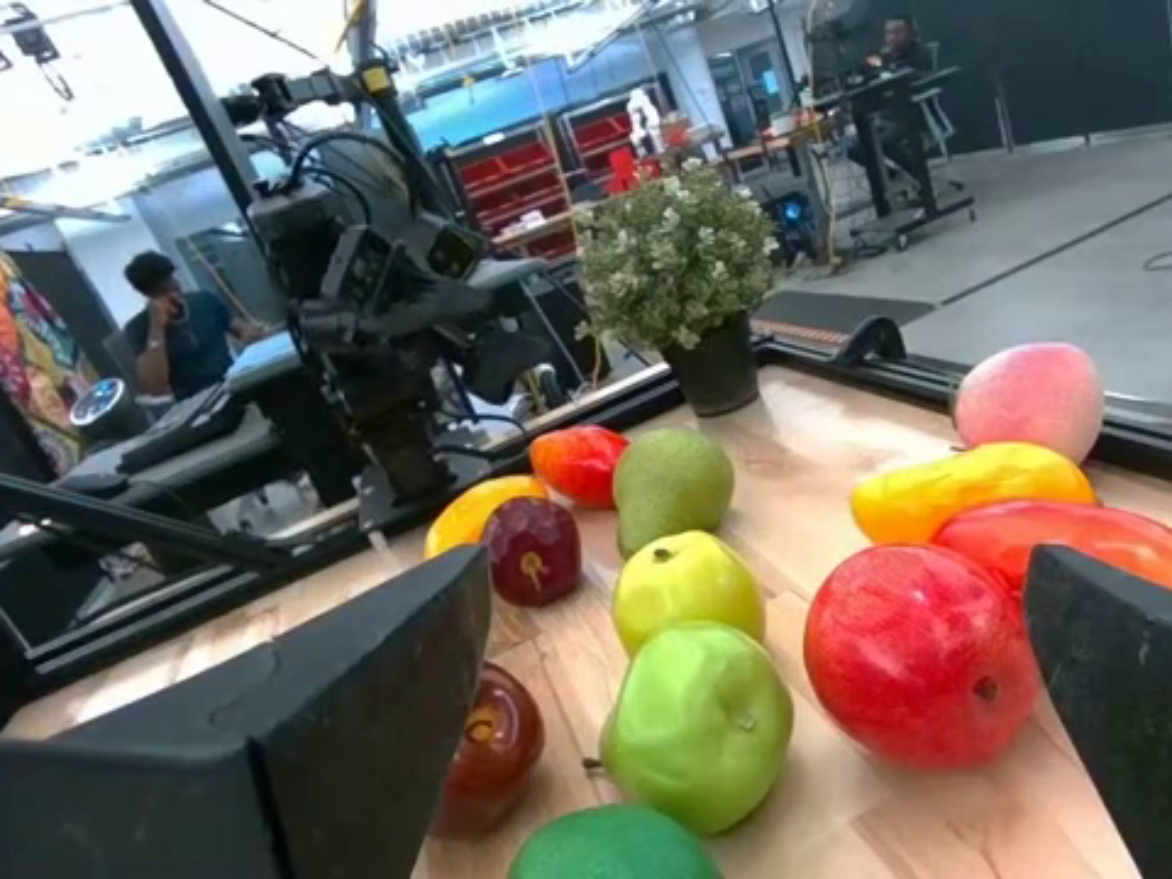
(1) If I crop a thin strip at a time from the left side, which of the red apple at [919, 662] or the pear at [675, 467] stays in the picture longer?
Solution: the red apple
(2) Turn this picture through a half turn: is the pink peach then on the right or left of it?
Solution: left
(3) Say the red apple is blown rightward. Does it drift toward the edge or the middle of the image?
Solution: the edge
(4) At a constant speed, which of the red apple or the pear would the camera reach later if heading straight for it?
Solution: the pear
(5) Should a planner that only sees the right half of the picture be able to grasp the pink peach?
Solution: yes
